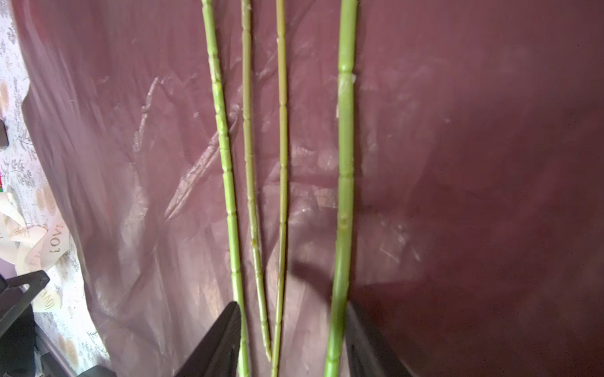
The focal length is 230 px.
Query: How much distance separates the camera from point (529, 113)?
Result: Depth: 0.066 meters.
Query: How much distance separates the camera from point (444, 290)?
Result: Depth: 0.081 meters.
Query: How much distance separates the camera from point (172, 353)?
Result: Depth: 0.175 meters.
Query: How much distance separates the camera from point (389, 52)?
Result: Depth: 0.079 meters.
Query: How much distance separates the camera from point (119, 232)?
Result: Depth: 0.192 meters.
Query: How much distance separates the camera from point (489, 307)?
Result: Depth: 0.076 meters.
